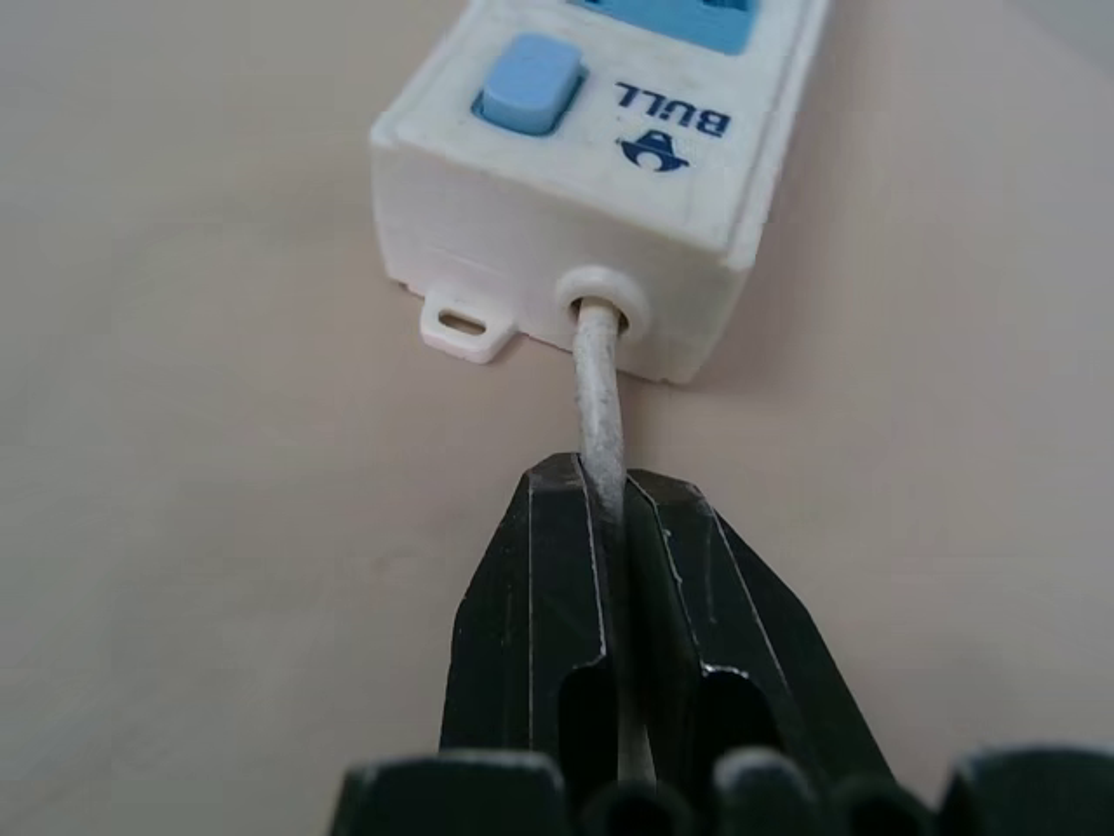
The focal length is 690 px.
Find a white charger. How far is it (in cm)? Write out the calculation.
Location: (582, 148)
Edge pixels: (373, 152), (771, 193)
Span in the image = √((771 − 373)² + (193 − 152)²) = 400 px
True span ≈ 6.6 cm
Depth = focal length × true span / span in the image = 690 × 6.6 / 400 = 11.4 cm
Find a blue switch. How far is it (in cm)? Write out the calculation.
Location: (531, 86)
Edge pixels: (495, 65), (570, 102)
Span in the image = √((570 − 495)² + (102 − 65)²) = 84 px
True span ≈ 1.4 cm
Depth = focal length × true span / span in the image = 690 × 1.4 / 84 = 11.5 cm
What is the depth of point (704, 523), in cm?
7.4
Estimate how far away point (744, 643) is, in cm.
6.3
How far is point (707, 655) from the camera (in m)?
0.06
